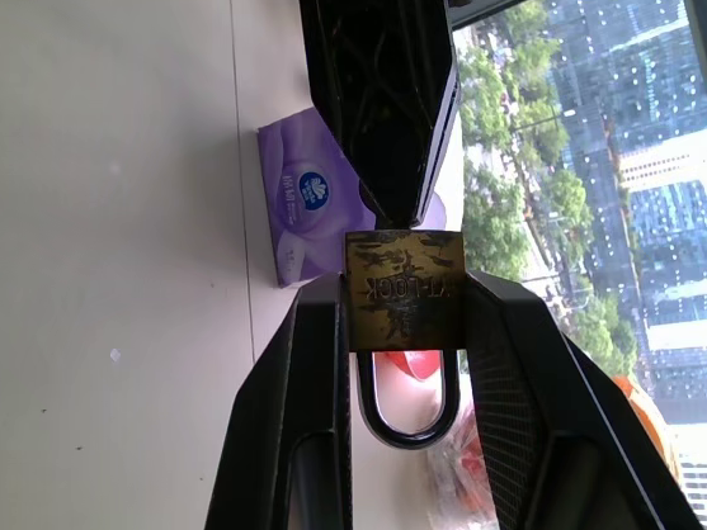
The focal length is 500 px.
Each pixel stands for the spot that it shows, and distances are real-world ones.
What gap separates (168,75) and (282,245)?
0.127 metres

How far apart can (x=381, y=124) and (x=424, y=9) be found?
2.3cm

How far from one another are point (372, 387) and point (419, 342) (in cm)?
1.4

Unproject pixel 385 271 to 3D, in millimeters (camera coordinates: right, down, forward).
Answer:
(6, 1, 99)

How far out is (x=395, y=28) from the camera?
0.099 meters

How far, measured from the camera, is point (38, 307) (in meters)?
0.194

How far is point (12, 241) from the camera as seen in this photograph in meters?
0.188

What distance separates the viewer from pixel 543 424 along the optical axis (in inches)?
2.41

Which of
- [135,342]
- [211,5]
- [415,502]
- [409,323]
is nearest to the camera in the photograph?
[409,323]

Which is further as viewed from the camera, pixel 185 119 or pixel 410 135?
pixel 185 119

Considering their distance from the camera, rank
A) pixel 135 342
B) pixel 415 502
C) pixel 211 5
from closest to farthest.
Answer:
pixel 135 342 < pixel 211 5 < pixel 415 502

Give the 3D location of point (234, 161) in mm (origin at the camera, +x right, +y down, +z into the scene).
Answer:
(-78, -68, 324)

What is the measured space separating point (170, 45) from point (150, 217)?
0.115m

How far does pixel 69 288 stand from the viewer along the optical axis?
0.207m

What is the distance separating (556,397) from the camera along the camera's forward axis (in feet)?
0.207

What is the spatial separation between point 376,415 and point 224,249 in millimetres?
216

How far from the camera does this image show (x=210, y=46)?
0.326 metres

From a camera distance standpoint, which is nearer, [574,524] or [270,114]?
[574,524]

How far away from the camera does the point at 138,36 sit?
27.1 centimetres

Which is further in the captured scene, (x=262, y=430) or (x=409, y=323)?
(x=409, y=323)

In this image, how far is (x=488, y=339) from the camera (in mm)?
82

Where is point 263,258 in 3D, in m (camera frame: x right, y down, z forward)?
(-0.061, -0.004, 0.335)

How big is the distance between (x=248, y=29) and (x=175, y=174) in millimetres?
155
